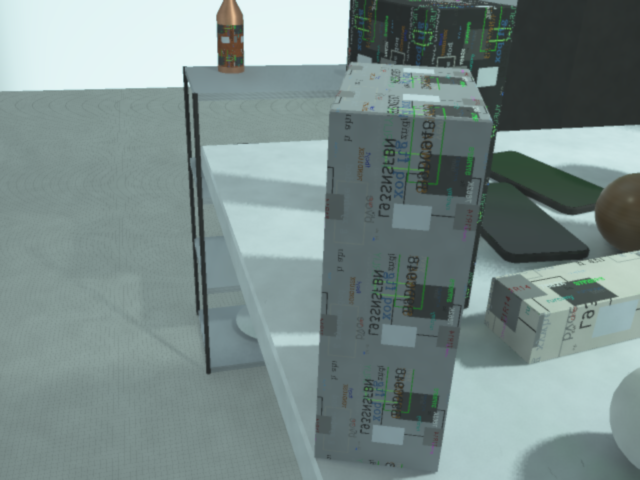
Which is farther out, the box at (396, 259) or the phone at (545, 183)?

phone

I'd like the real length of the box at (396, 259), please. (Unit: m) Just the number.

0.194

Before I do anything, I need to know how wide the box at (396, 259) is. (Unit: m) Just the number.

0.060

